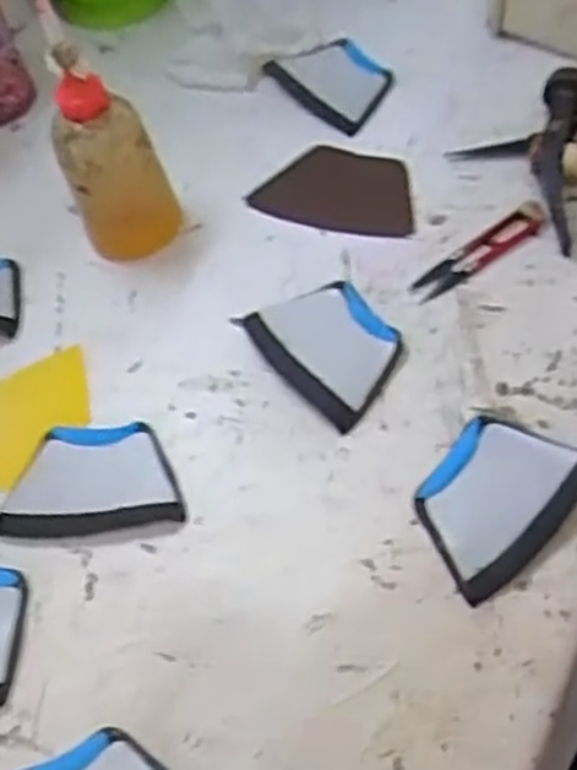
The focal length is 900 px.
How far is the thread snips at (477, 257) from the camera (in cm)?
58.0
